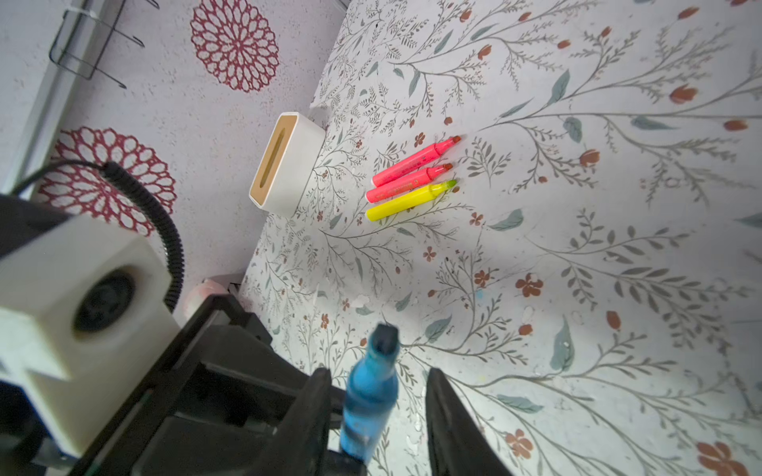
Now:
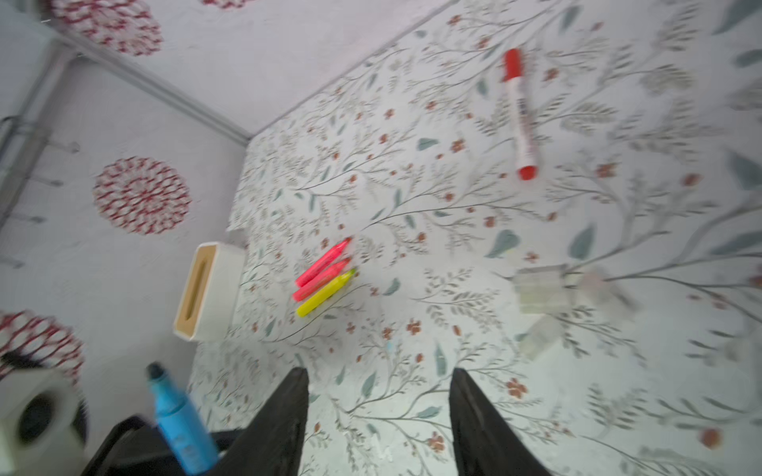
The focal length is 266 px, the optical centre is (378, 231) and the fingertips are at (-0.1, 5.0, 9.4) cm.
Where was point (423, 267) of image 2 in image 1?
[575, 206]
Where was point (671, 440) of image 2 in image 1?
out of view
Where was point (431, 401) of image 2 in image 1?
[527, 391]
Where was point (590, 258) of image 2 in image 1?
out of view
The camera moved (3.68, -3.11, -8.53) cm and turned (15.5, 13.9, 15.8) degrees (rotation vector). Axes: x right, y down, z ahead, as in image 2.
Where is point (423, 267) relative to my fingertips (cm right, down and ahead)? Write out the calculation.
In image 1: (575, 206)
Lens distortion: small
Without the rotation = (575, 206) rotated by (-15.5, -13.9, -15.8) degrees = (485, 239)
Parallax in x = 485 - 423 = 62 px
Pixels from centre = 485 - 378 = 107 px
Depth = (focal length × move right - pixels from centre × move ahead) / parallax = (266 × 3.68 - 107 × (-8.53)) / 62 = (978.88 - (-912.71)) / 62 = 1891.59 / 62 = 30.5 cm
Right of the camera ≈ 5.1 cm
Down from the camera ≈ 3.9 cm
Offset = (right, down, depth) - fingertips = (5.1, 3.9, 30.5) - (-0.1, 5.0, 9.4) = (5.2, -1.1, 21.1) cm
Between the fingers? no
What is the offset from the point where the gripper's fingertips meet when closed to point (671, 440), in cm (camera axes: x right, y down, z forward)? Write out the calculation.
In image 1: out of view, so can't triangulate
Depth by eye ≈ 16.2 cm
Right of the camera ≈ 17.9 cm
Down from the camera ≈ 11.9 cm
Offset = (right, down, depth) - fingertips = (17.9, 11.9, 16.2) - (-0.1, 5.0, 9.4) = (18.0, 6.9, 6.8) cm
Between the fingers? no
